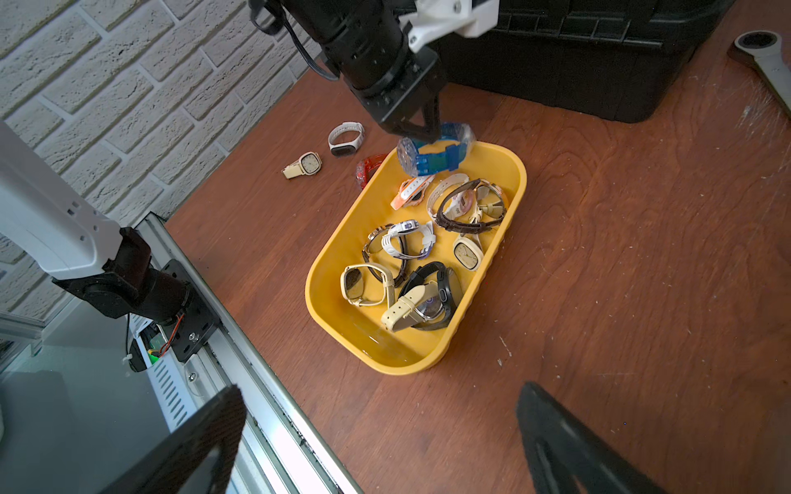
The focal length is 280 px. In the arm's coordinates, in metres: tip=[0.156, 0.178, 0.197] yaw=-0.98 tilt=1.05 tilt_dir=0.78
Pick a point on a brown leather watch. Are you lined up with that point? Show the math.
Brown leather watch: pixel (495, 210)
Spot straight below the gripper: (453, 420)
Error right in the picture ≈ 0.073 m
Error up in the picture ≈ 0.188 m
Picture right, in the arm's axes = (cos(yaw), sin(yaw)) = (cos(-0.98), sin(-0.98)) = (0.557, -0.830)
Picture up, in the arm's axes = (-sin(yaw), cos(yaw)) = (0.830, 0.557)
Move = error right × picture right + error up × picture up = 0.073 × (0.557, -0.830) + 0.188 × (0.830, 0.557) = (0.197, 0.044) m
Goal = tip + move = (0.156, 0.178) + (0.197, 0.044) = (0.353, 0.222) m
Length of the move = √(0.197² + 0.044²) = 0.202 m
Lined up (within 0.02 m)? 0.202 ≥ 0.02, so no
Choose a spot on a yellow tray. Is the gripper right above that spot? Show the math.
Yellow tray: pixel (405, 352)
Spot straight below the gripper: (453, 420)
Error right in the picture ≈ -0.041 m
Error up in the picture ≈ 0.057 m
Picture right, in the arm's axes = (cos(yaw), sin(yaw)) = (cos(-0.98), sin(-0.98)) = (0.557, -0.830)
Picture up, in the arm's axes = (-sin(yaw), cos(yaw)) = (0.830, 0.557)
Move = error right × picture right + error up × picture up = -0.041 × (0.557, -0.830) + 0.057 × (0.830, 0.557) = (0.024, 0.066) m
Goal = tip + move = (0.156, 0.178) + (0.024, 0.066) = (0.180, 0.244) m
Length of the move = √(0.024² + 0.066²) = 0.070 m
Lined up (within 0.02 m)? 0.070 ≥ 0.02, so no
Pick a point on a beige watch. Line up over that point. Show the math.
Beige watch: pixel (306, 165)
Spot straight below the gripper: (453, 420)
Error right in the picture ≈ -0.206 m
Error up in the picture ≈ 0.356 m
Picture right, in the arm's axes = (cos(yaw), sin(yaw)) = (cos(-0.98), sin(-0.98)) = (0.557, -0.830)
Picture up, in the arm's axes = (-sin(yaw), cos(yaw)) = (0.830, 0.557)
Move = error right × picture right + error up × picture up = -0.206 × (0.557, -0.830) + 0.356 × (0.830, 0.557) = (0.181, 0.369) m
Goal = tip + move = (0.156, 0.178) + (0.181, 0.369) = (0.337, 0.547) m
Length of the move = √(0.181² + 0.369²) = 0.411 m
Lined up before the move (within 0.02 m)? 0.411 ≥ 0.02, so no
